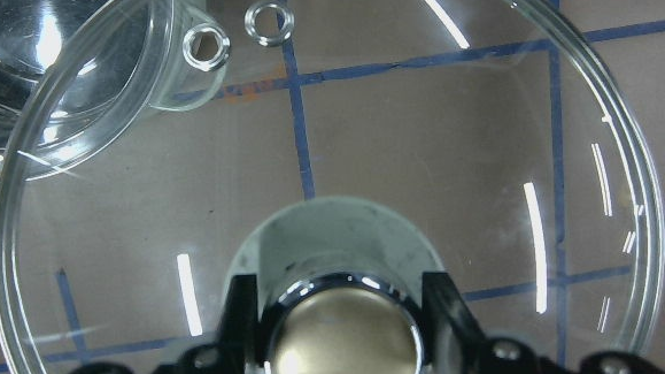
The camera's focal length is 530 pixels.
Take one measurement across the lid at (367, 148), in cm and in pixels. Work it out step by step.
Actual size ≈ 22.9 cm
Edge pixels: (5, 160), (642, 140)
Size in the image = √((642 − 5)² + (160 − 140)²) = 637 px
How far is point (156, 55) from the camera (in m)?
0.338
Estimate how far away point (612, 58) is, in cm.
47.9
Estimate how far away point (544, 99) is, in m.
0.482
